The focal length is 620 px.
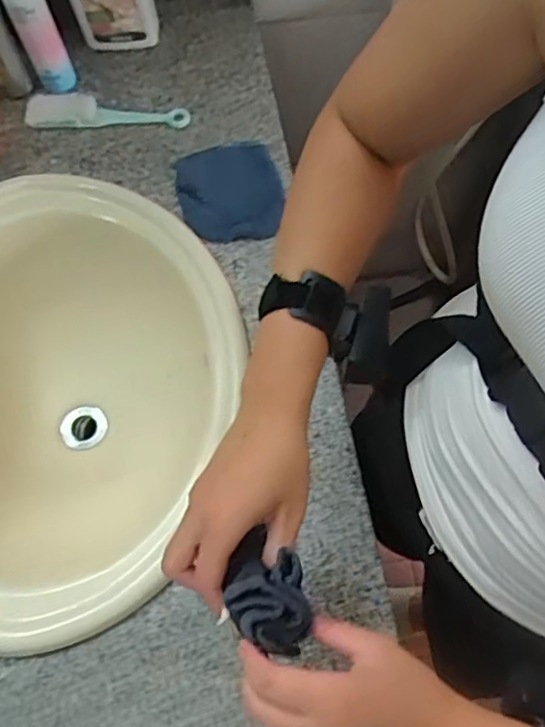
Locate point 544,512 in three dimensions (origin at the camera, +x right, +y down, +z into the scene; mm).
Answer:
(162, 89, 350)

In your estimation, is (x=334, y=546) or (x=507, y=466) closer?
(x=507, y=466)

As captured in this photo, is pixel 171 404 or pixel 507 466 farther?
pixel 171 404

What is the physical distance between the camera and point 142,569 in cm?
59.0

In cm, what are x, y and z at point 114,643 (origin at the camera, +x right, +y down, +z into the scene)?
(-14.6, 26.5, 57.4)

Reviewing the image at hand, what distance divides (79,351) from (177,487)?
20.7cm

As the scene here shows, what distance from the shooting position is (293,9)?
35.50 inches

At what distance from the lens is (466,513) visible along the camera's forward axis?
42.4 cm

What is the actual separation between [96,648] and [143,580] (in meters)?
0.073

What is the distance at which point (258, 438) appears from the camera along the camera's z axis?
1.322 feet

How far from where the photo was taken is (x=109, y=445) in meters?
0.785

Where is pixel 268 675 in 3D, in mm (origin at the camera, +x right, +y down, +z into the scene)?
(-1, 178, 340)

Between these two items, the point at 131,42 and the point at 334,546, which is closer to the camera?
the point at 334,546

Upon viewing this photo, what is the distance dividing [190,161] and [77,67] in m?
0.214

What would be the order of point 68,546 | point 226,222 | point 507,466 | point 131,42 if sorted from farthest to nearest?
point 131,42 > point 226,222 > point 68,546 > point 507,466

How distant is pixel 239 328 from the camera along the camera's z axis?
26.78 inches

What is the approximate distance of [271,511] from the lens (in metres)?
0.399

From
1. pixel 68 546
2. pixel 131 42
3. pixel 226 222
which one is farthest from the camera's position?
pixel 131 42

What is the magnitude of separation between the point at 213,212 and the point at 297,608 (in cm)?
52.0

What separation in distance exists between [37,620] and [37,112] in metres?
0.610

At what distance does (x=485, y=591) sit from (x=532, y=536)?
0.311 feet

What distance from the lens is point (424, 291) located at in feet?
5.159

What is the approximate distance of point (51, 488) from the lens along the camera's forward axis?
2.379ft
